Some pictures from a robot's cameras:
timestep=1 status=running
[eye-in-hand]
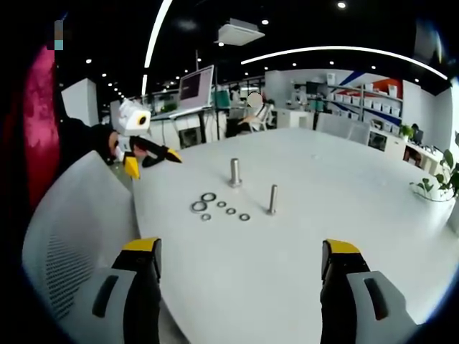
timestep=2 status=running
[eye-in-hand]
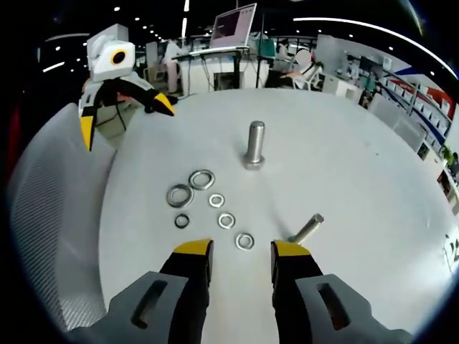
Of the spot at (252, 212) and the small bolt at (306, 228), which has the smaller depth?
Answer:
the small bolt at (306, 228)
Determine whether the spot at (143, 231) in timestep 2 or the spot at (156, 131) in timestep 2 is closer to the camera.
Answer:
the spot at (143, 231) in timestep 2
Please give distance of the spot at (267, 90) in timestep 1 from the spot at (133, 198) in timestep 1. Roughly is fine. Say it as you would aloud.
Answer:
four hundred seventy-seven centimetres
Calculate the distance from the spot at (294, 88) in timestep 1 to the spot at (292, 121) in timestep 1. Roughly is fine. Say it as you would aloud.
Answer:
one hundred seventy-three centimetres
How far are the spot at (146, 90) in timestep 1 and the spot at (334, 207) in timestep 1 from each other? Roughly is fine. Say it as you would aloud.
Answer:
five hundred twenty-three centimetres
